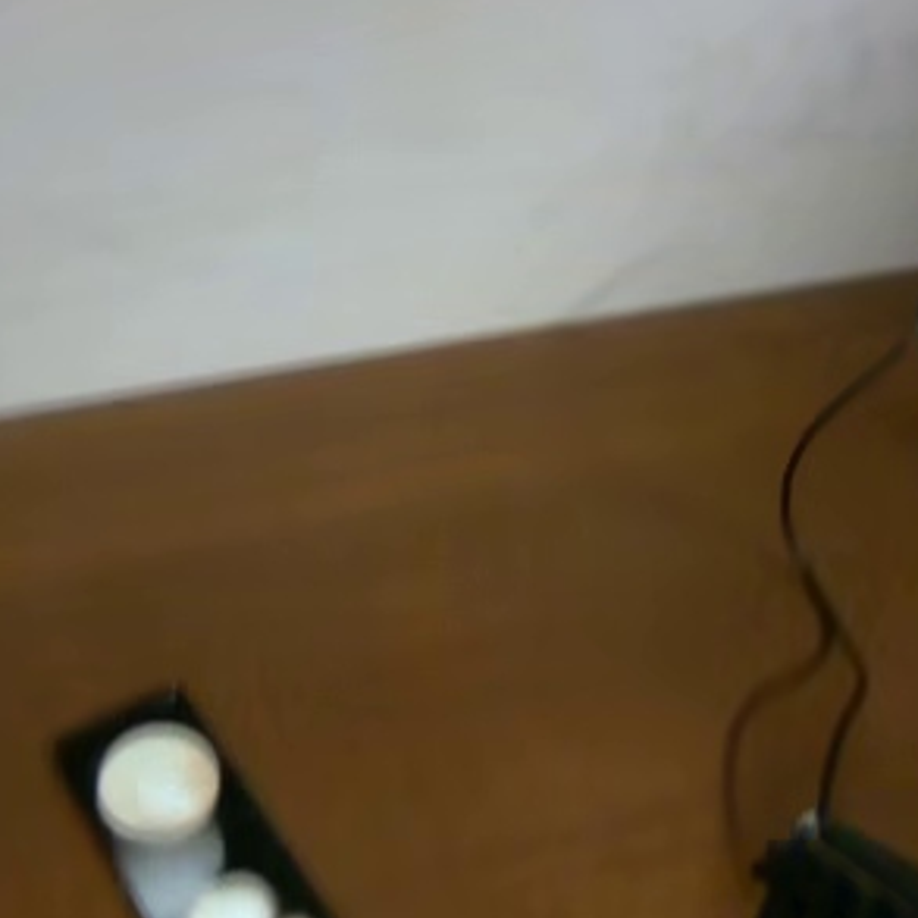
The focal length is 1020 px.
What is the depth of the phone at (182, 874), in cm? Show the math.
Physical size ≈ 7.0 cm
Opposite edges: (132, 908), (268, 818)
Size in the image = sqrt((268 - 132)^2 + (908 - 818)^2) = 163 px
Depth = focal length * physical size / size in the image = 1020 * 7.0 / 163 = 43.8 cm
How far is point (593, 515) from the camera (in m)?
0.614
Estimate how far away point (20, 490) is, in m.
0.613
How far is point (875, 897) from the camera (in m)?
0.082
